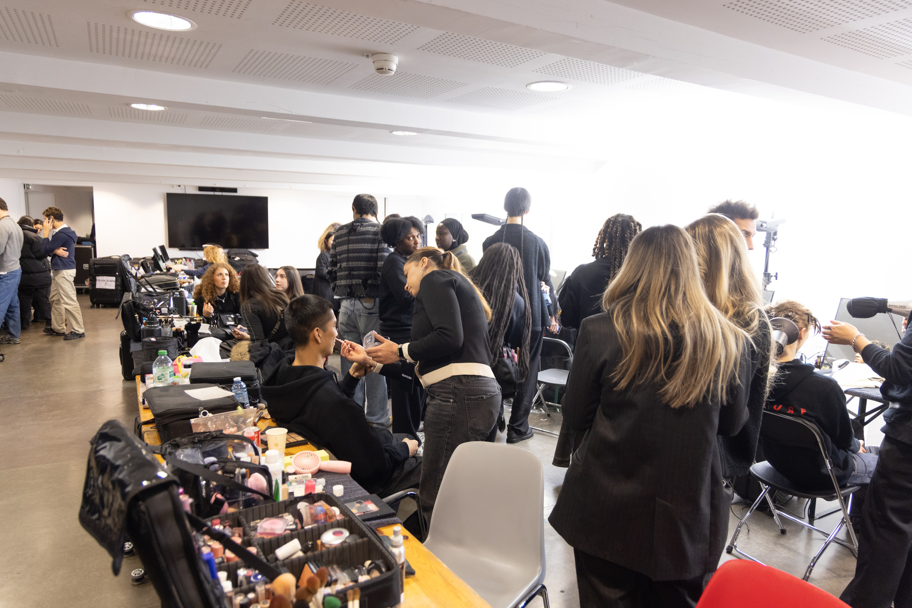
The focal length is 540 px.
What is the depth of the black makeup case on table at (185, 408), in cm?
216.2
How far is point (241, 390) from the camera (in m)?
2.578
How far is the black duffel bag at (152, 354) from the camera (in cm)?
386.9
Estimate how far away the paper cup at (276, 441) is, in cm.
199.6
